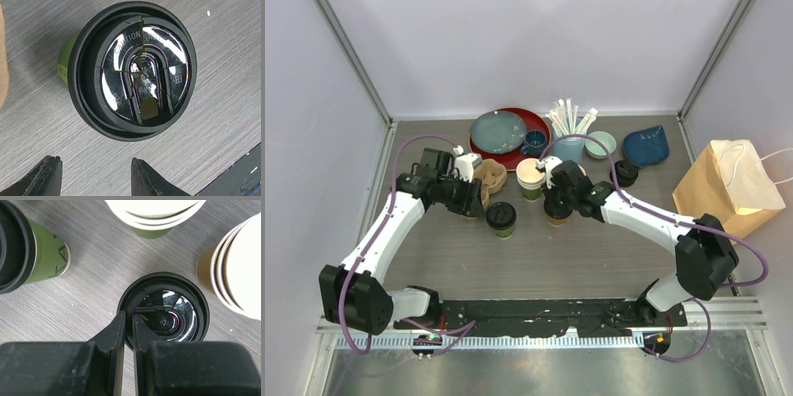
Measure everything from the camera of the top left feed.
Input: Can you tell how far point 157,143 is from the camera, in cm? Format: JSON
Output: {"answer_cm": 34.1}
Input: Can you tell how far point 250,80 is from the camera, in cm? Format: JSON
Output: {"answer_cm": 38.4}
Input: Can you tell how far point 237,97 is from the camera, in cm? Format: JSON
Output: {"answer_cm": 38.0}
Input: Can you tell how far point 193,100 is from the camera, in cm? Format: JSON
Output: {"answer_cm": 35.1}
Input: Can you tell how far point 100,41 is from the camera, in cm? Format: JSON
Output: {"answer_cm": 16.9}
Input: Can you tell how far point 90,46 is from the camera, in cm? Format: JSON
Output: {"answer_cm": 17.2}
